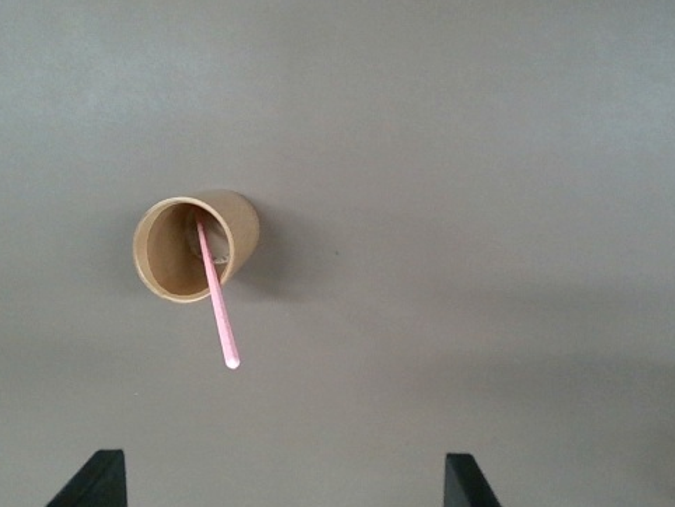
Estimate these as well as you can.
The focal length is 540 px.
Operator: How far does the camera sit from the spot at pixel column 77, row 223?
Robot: about 21.2 in
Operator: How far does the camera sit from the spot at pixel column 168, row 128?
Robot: about 20.5 in
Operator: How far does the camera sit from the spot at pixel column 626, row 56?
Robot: about 19.8 in
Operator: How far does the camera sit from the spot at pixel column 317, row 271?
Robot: about 21.3 in
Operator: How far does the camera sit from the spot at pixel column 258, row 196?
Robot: about 20.9 in
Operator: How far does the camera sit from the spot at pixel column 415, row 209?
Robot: about 20.9 in
